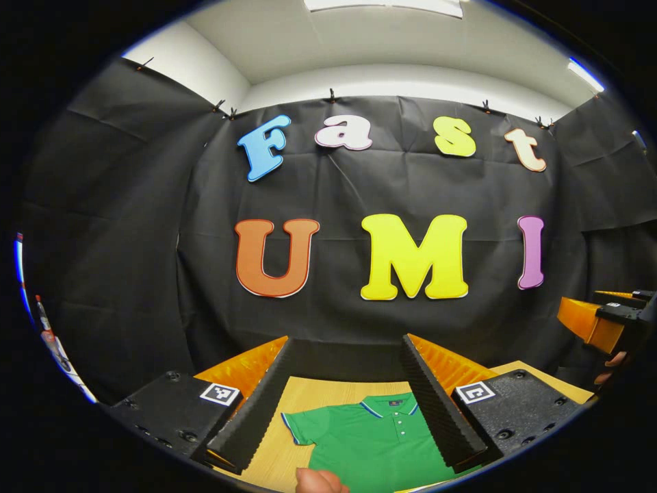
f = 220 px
The z-distance from the camera to the spot at pixel (377, 270) is 61.9 centimeters.
Straight-line distance, the spot at pixel (377, 270) to the spot at pixel (380, 358): 31.0 centimeters.
Measured point to point, the spot at pixel (210, 381) and the spot at pixel (413, 295) are 59.4 centimeters apart.
